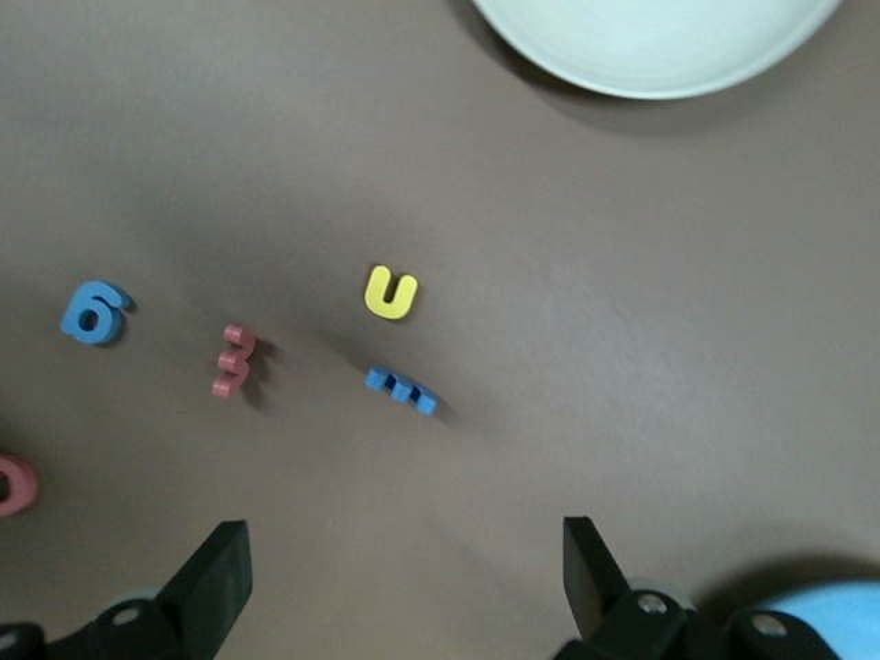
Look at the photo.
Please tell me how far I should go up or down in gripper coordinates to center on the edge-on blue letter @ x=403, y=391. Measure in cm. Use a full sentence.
The TCP, moving up or down in the gripper frame to center on the edge-on blue letter @ x=403, y=391, needs to go 2.0 centimetres up.

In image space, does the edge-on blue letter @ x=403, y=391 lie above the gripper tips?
Yes.

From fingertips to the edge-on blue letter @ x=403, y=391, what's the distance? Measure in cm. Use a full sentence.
The straight-line distance between the gripper tips and the edge-on blue letter @ x=403, y=391 is 10.0 centimetres.

